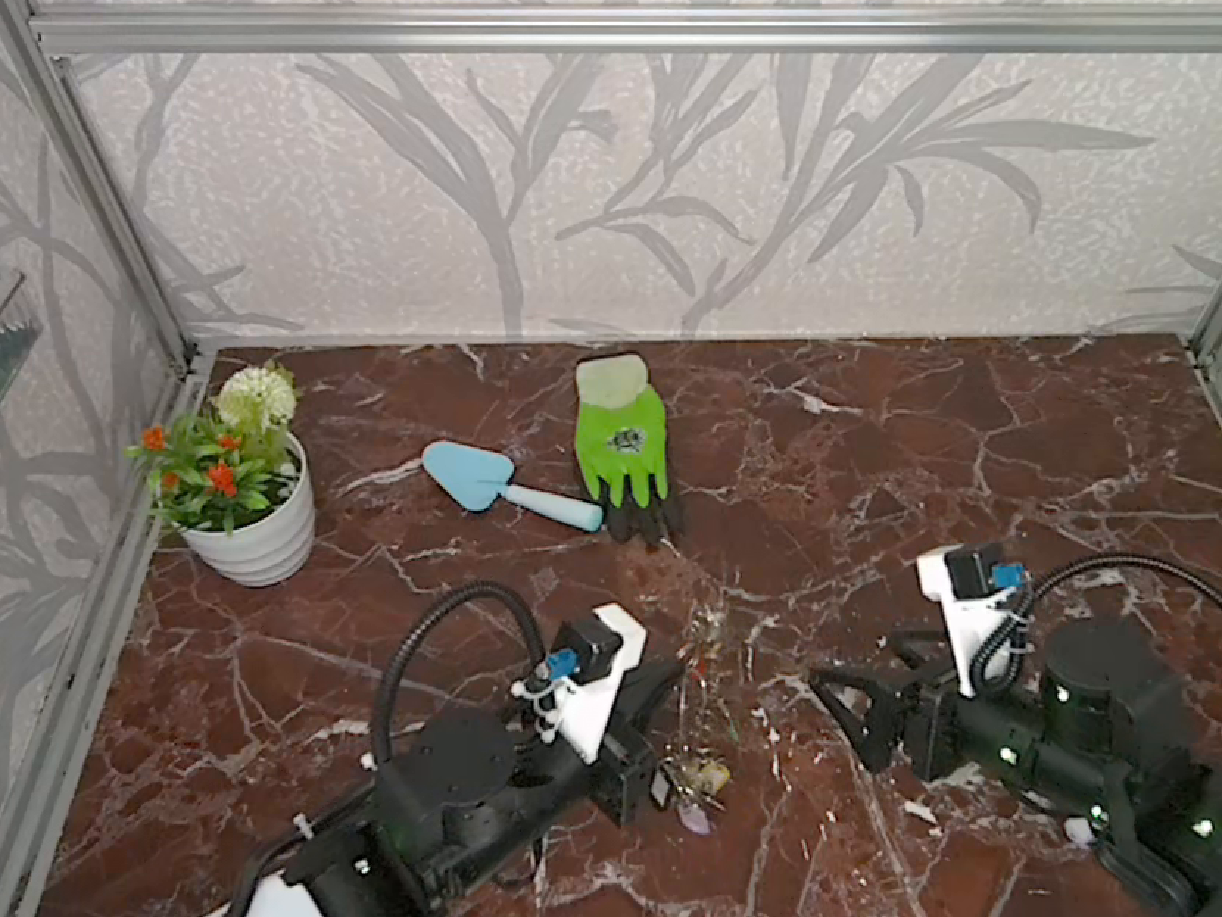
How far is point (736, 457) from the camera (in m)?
1.132
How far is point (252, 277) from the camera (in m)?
1.202
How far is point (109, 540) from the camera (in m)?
1.121
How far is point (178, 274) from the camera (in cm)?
119.0
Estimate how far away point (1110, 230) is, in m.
1.168
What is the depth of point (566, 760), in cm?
66.0
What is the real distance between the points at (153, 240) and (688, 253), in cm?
57.1
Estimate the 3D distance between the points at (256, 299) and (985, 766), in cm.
92.8
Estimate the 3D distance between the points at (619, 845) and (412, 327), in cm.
65.0
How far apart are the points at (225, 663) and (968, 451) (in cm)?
75.9
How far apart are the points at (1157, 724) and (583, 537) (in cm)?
59.5
